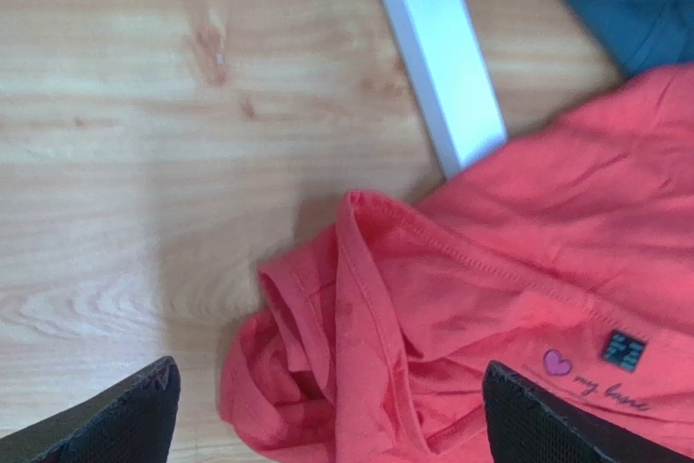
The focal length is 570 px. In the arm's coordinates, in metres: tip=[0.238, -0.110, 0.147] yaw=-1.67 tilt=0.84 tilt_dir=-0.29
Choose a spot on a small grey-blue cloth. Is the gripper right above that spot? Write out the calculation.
Small grey-blue cloth: at (659, 23)
Spot straight below the gripper: (281, 330)
Offset right in the image: about 0.197 m
Offset up in the image: about 0.157 m
Image right, in the arm's axes = (cos(yaw), sin(yaw)) = (cos(-1.67), sin(-1.67)) = (-0.099, -0.995)
Image up, in the arm's axes = (-sin(yaw), cos(yaw)) = (0.995, -0.099)
Move = offset right * image right + offset up * image up = 0.197 * (-0.099, -0.995) + 0.157 * (0.995, -0.099) = (0.137, -0.212) m
Target = tip + move = (0.238, -0.110) + (0.137, -0.212) = (0.375, -0.322) m
Distance to move = sqrt(0.137^2 + (-0.212)^2) = 0.252 m
Lined up (within 0.02 m)? 0.252 >= 0.02, so no
